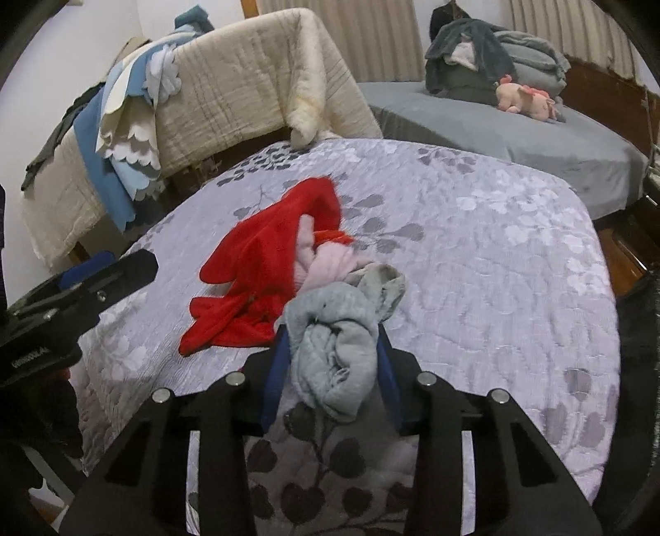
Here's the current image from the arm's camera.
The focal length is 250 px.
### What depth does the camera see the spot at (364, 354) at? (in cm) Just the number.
9.7

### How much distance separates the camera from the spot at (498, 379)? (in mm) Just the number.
110

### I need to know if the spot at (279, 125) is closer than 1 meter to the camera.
yes

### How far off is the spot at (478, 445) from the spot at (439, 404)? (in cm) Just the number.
2.2

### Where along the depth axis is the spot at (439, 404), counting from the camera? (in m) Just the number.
0.063

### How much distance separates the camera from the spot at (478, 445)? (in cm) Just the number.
5.6

